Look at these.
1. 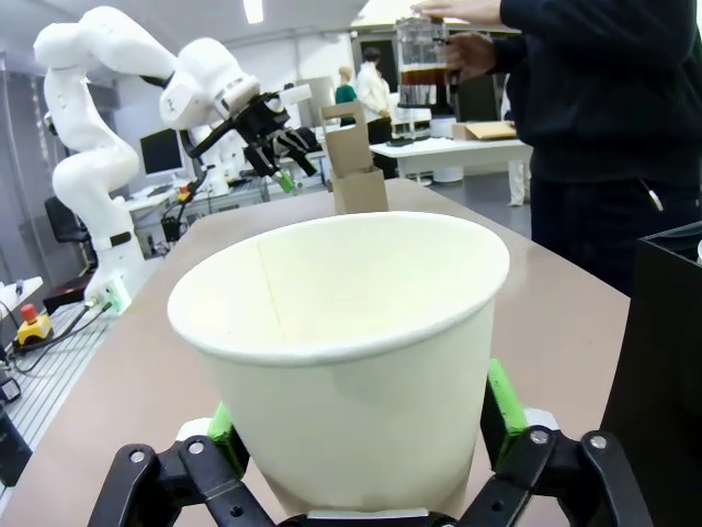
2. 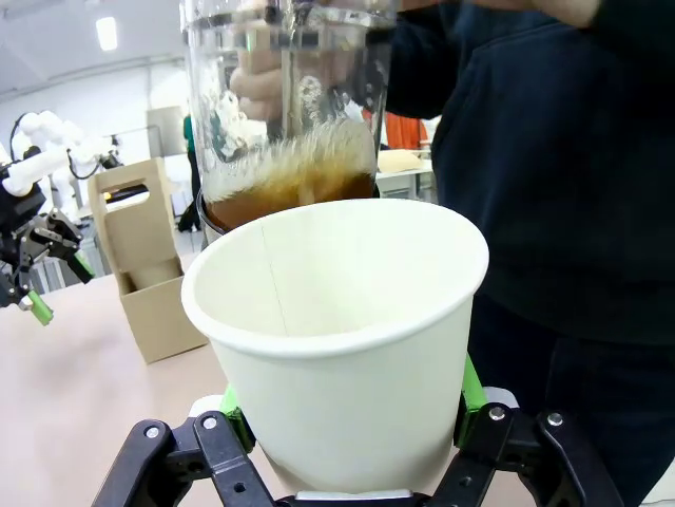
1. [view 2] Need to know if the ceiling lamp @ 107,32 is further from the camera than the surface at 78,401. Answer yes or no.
Yes.
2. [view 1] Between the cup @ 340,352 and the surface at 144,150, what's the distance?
That's roughly 3.54 metres.
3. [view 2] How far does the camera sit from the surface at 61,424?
The camera is 0.30 metres from the surface at 61,424.
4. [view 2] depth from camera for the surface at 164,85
It's 5.17 metres away.
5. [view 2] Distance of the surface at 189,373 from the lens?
About 0.39 metres from the camera.
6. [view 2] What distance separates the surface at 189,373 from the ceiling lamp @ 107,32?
Around 4.48 metres.
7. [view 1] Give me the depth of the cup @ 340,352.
Roughly 0.07 metres.
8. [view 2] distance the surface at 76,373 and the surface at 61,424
Somewhere around 0.10 metres.
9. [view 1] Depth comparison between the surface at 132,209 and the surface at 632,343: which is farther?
My answer is the surface at 132,209.
